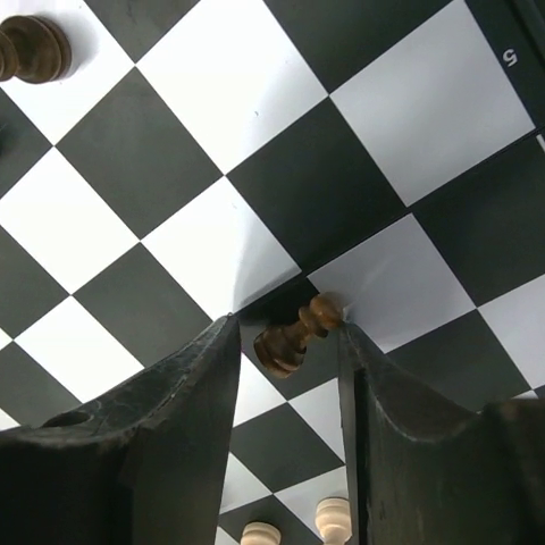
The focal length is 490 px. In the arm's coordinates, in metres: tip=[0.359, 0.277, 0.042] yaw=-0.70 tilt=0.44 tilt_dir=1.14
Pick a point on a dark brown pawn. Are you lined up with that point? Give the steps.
Dark brown pawn: at (22, 50)
Going straight down, the gripper lands at: (286, 328)
Error right in the picture ≈ -0.059 m
Error up in the picture ≈ 0.079 m
Picture right, in the arm's axes = (cos(yaw), sin(yaw)) = (cos(-0.70), sin(-0.70)) = (0.765, -0.644)
Picture up, in the arm's axes = (-sin(yaw), cos(yaw)) = (0.644, 0.765)
Move = error right * picture right + error up * picture up = -0.059 * (0.765, -0.644) + 0.079 * (0.644, 0.765) = (0.006, 0.098) m
New position = tip + move = (0.359, 0.277) + (0.006, 0.098) = (0.365, 0.375) m
Distance to move = sqrt(0.006^2 + 0.098^2) = 0.098 m
Lined up (within 0.02 m)? 0.098 >= 0.02, so no
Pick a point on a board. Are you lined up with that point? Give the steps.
Board: at (279, 150)
Going straight down, the gripper lands at: (286, 328)
Error right in the picture ≈ -0.002 m
Error up in the picture ≈ 0.053 m
Picture right, in the arm's axes = (cos(yaw), sin(yaw)) = (cos(-0.70), sin(-0.70)) = (0.765, -0.644)
Picture up, in the arm's axes = (-sin(yaw), cos(yaw)) = (0.644, 0.765)
Move = error right * picture right + error up * picture up = -0.002 * (0.765, -0.644) + 0.053 * (0.644, 0.765) = (0.033, 0.042) m
New position = tip + move = (0.359, 0.277) + (0.033, 0.042) = (0.392, 0.319) m
Distance to move = sqrt(0.033^2 + 0.042^2) = 0.053 m
Lined up (within 0.02 m)? 0.053 >= 0.02, so no
